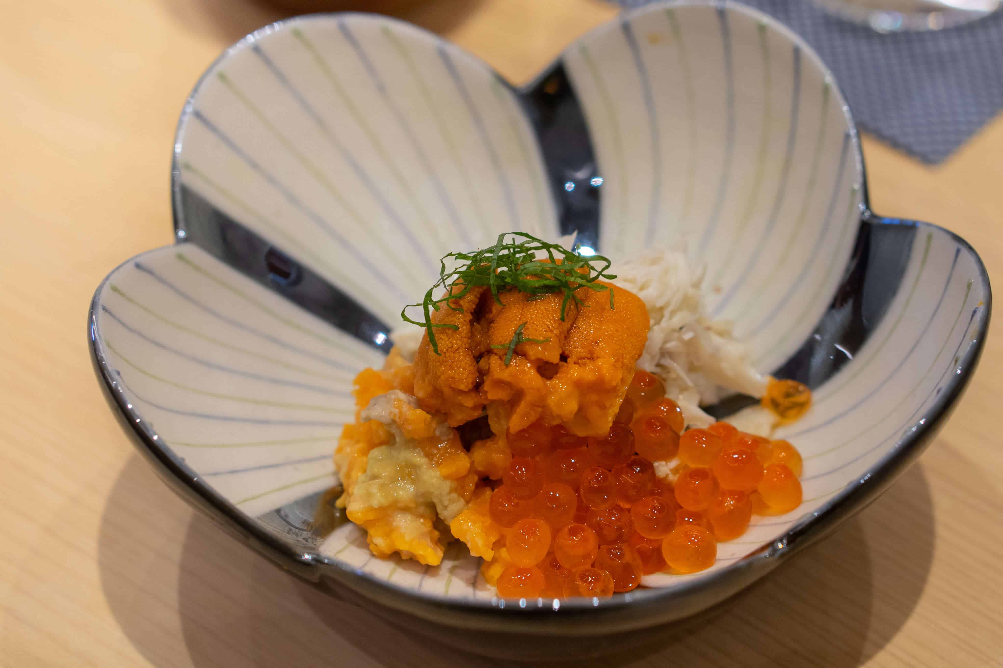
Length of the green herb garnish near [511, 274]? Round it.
1 inch
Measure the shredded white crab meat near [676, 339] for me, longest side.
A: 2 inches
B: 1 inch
A
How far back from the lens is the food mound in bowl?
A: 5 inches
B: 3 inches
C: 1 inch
A
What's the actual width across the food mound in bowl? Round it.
2 inches
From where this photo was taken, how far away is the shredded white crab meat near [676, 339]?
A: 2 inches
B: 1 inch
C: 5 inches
C
